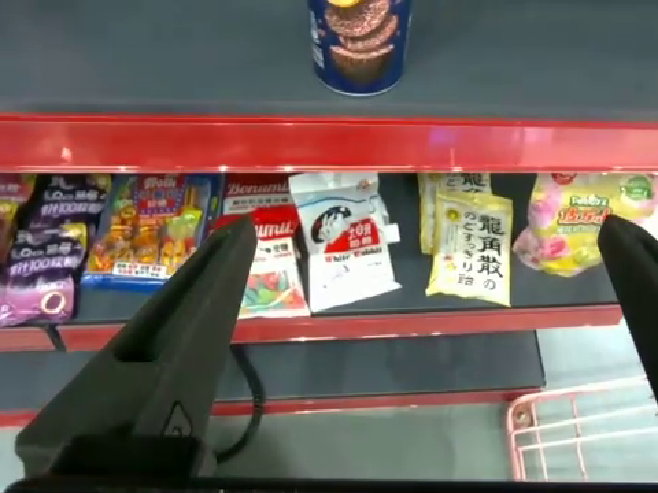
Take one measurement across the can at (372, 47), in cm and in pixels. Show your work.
True size ≈ 6.1 cm
Endpoints: (313, 47), (405, 47)
Apparent size = 405 - 313 = 92 px
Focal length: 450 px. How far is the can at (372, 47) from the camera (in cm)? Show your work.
Depth = focal length · true size / apparent size = 450 · 6.1 / 92 = 29.8 cm
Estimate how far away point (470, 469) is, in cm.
104.3
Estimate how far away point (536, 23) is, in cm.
38.7
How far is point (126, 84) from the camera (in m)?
0.31
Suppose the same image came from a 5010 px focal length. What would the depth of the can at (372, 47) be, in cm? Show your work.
Depth = focal length · true size / apparent size = 5010 · 6.1 / 92 = 332.2 cm
